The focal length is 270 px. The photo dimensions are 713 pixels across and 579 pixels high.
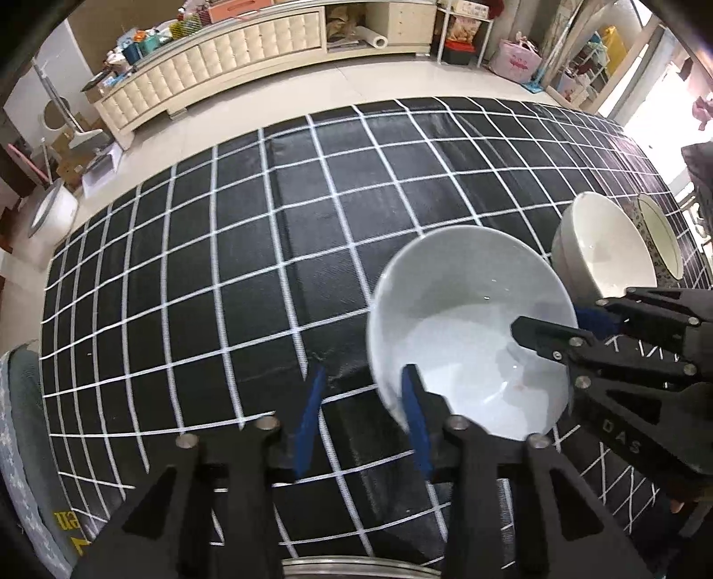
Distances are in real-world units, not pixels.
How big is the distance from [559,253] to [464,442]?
0.155 meters

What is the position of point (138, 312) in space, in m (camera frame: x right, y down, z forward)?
(-0.178, 0.011, 0.165)

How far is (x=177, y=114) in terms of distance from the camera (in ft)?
2.834

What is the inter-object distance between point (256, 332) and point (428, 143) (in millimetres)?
217

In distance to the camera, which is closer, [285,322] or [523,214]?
[285,322]

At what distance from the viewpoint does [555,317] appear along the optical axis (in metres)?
0.119

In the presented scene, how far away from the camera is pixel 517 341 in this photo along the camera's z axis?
13.0 centimetres

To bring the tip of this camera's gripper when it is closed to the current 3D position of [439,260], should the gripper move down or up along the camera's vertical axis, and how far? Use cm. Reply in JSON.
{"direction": "up", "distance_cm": 5.5}

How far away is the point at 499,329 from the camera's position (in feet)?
0.485

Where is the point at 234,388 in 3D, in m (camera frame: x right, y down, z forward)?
(-0.079, 0.056, 0.152)

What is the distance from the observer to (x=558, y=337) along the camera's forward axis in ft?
0.339

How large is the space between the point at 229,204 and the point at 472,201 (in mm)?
197

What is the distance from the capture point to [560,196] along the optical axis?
0.207 metres

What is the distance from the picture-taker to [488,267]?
0.453 feet

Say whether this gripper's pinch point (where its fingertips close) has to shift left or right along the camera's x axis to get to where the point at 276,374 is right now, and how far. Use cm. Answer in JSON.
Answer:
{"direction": "left", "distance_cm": 5.1}

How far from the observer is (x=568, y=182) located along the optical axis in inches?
8.46

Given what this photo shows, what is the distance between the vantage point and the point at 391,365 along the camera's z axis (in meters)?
0.117

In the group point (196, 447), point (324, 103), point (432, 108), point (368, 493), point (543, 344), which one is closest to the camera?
point (196, 447)

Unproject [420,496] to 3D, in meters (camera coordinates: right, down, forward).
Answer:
(0.036, 0.121, 0.133)

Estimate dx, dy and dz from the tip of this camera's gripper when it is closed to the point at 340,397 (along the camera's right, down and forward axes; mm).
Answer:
(-12, 23, 22)

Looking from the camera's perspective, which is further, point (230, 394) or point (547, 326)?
point (230, 394)

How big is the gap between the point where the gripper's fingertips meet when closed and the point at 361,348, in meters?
0.032

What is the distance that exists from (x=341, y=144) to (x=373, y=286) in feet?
0.449

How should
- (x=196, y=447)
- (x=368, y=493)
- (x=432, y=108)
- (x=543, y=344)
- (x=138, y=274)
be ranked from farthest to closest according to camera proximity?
(x=432, y=108)
(x=138, y=274)
(x=368, y=493)
(x=543, y=344)
(x=196, y=447)

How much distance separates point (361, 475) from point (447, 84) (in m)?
1.438

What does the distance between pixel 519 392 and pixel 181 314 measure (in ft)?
0.743

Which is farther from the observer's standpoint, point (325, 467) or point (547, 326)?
point (325, 467)
